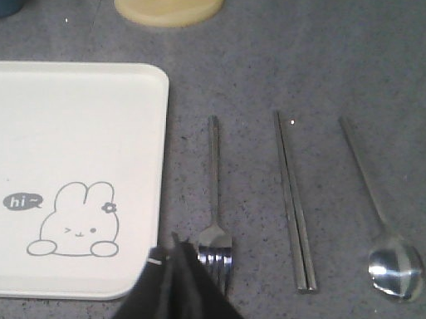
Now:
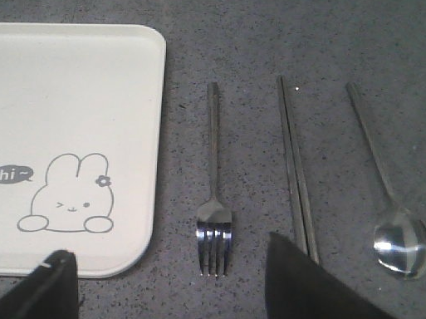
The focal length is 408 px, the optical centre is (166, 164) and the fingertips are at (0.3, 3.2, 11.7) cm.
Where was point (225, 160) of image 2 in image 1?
[225, 188]
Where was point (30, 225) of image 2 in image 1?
[39, 249]
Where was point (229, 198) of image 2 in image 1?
[229, 224]
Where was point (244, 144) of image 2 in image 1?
[243, 173]
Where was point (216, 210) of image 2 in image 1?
[217, 235]
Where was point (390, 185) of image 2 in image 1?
[383, 212]
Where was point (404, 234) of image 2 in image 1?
[398, 259]
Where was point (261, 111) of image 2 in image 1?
[258, 143]
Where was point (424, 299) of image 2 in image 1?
out of view
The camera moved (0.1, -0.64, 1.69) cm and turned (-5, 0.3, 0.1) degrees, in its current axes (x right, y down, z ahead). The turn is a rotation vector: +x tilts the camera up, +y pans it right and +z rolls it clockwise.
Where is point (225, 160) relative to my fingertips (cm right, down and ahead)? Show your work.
Match in image 1: (225, 188)
Lens distortion: small
With the camera's turn undone = (225, 188) rotated by (5, -0.3, -0.1) degrees = (223, 152)
Parallax in y = 152 - 160 = -8 px, too small to triangulate
Depth by eye ≈ 32.0 cm
Right of the camera = (x - centre x) × depth / focal length = (225 - 166) × 32.0 / 408 = 4.6 cm
Down from the camera = (y - centre y) × depth / focal length = (160 - 164) × 32.0 / 408 = -0.3 cm
From the fingertips = (right, down, depth) - fingertips = (4.6, -0.3, 32.0) - (0.3, 3.2, 11.7) = (4.3, -3.5, 20.3) cm
Is that point where the fingertips would close? no
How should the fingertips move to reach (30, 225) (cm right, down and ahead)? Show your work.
Match in image 1: (39, 249)
Lens distortion: small
With the camera's turn undone = (39, 249) rotated by (5, -0.3, -0.1) degrees = (39, 213)
Parallax in y = 213 - 225 = -12 px
Pixels from centre = 213 - 164 = 49 px
Depth = (focal length × move down - pixels from centre × move ahead) / parallax = (408 × (-0.64) - 49 × 1.69) / (-12) = (-261.12 - 82.81) / (-12) = -343.93 / (-12) = 28.7 cm
Right of the camera = (x - centre x) × depth / focal length = (30 - 166) × 28.7 / 408 = -9.6 cm
Down from the camera = (y - centre y) × depth / focal length = (225 - 164) × 28.7 / 408 = 4.3 cm
From the fingertips = (right, down, depth) - fingertips = (-9.6, 4.3, 28.7) - (0.3, 3.2, 11.7) = (-9.9, 1.1, 17.0) cm
Is that point where the fingertips would close? no
